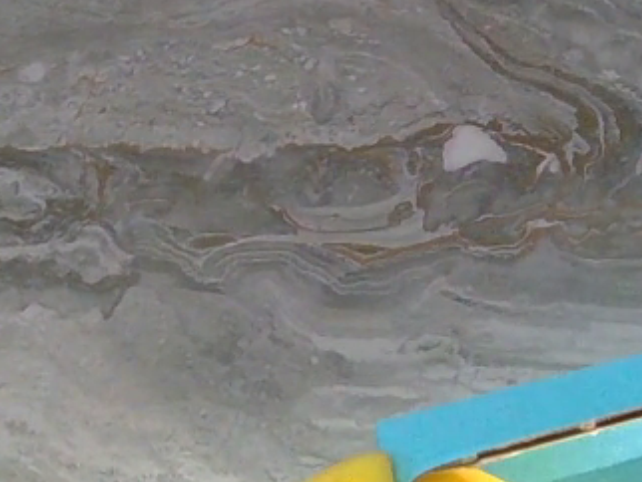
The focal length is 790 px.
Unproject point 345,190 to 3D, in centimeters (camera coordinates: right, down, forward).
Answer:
(0.9, -1.8, 27.1)

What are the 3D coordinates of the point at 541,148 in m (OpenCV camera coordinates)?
(0.075, -0.032, 0.262)

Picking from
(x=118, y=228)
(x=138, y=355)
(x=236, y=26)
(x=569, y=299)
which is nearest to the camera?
(x=569, y=299)

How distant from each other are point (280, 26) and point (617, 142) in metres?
0.137

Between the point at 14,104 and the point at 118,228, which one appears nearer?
the point at 118,228

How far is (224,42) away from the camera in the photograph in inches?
12.21

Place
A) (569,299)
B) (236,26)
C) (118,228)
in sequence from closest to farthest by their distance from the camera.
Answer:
(569,299) → (118,228) → (236,26)

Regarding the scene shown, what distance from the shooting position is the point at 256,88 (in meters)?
0.297

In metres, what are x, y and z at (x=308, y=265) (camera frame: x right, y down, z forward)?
(-0.004, 0.008, 0.261)

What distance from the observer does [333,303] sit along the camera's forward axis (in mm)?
254

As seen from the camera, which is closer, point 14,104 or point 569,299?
point 569,299

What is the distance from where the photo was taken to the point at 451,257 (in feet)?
0.827

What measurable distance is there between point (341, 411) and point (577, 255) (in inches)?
3.47

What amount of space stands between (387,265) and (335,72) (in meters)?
0.082

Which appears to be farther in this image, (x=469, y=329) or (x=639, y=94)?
(x=639, y=94)

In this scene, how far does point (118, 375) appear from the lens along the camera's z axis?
0.849 ft

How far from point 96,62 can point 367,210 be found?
13.3 cm

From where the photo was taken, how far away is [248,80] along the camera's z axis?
0.983 feet

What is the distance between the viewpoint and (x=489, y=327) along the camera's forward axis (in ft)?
0.786

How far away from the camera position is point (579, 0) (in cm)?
28.5

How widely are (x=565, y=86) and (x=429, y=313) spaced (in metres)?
0.097

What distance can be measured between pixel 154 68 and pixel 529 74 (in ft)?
0.475

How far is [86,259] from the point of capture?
0.918ft
